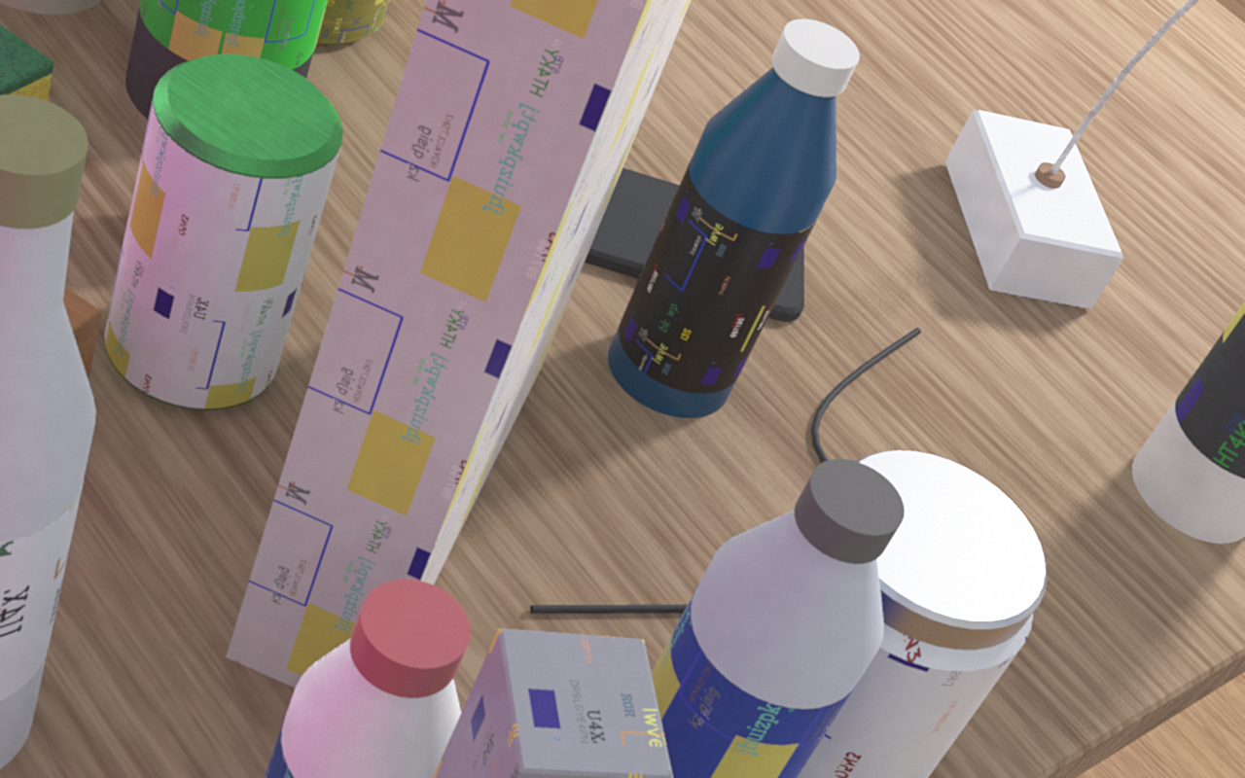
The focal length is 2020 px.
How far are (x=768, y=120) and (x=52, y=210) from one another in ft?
1.11

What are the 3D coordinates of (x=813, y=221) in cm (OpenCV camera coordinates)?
(7.4, -6.5, 78.8)

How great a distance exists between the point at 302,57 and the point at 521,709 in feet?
1.50

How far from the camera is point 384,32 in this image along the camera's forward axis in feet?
3.20

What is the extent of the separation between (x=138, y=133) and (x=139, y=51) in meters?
0.04

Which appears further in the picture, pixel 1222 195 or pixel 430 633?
pixel 1222 195

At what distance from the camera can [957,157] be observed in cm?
103.7

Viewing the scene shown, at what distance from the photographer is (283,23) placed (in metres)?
0.84

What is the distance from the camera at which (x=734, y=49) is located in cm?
106.7

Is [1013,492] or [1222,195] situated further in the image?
[1222,195]

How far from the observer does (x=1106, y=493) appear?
0.90 metres

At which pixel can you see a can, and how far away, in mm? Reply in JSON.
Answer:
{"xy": [220, 229], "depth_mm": 695}

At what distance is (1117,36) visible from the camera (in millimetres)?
1219

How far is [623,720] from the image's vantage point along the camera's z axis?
1.588ft

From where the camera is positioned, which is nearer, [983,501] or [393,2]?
[983,501]

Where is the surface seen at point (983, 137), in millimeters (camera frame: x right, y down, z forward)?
(181, -126, 1013)

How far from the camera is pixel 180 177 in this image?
0.69 meters

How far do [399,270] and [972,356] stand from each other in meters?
0.44
